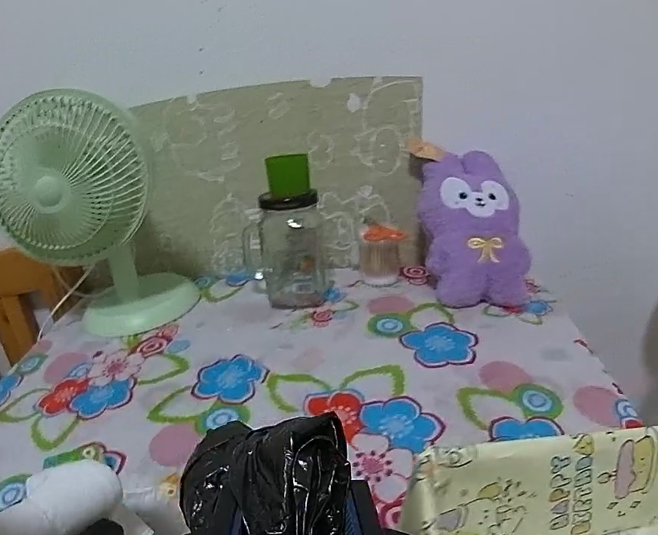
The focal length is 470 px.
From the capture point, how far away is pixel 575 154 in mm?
622

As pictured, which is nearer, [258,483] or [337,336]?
[258,483]

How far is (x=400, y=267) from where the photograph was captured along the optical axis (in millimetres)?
680

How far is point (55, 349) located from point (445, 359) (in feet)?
1.570

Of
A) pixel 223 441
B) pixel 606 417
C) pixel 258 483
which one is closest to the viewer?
pixel 258 483

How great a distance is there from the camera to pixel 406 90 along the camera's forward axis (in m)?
0.610

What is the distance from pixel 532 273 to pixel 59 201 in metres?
0.658

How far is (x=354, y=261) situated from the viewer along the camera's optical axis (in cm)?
69.4

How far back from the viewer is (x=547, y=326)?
0.496 m

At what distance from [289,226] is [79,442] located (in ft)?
1.062

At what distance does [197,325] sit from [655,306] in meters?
0.766

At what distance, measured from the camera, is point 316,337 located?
50.1 centimetres

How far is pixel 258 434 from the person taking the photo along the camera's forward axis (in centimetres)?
11.4

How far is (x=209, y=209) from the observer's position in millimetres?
677

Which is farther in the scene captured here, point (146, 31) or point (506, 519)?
point (146, 31)

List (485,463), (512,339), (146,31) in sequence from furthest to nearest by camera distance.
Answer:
(146,31)
(512,339)
(485,463)

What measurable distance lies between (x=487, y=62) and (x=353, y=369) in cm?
46.8

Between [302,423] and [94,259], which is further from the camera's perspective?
[94,259]

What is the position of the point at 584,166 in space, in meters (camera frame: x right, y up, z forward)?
(0.386, 0.174, 0.626)

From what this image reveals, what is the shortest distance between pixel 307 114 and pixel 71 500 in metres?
0.588

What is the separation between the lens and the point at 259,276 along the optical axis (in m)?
0.686

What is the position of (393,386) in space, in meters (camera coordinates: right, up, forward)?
(0.059, -0.105, 0.407)

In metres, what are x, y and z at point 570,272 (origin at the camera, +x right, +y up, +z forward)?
(0.391, 0.011, 0.684)
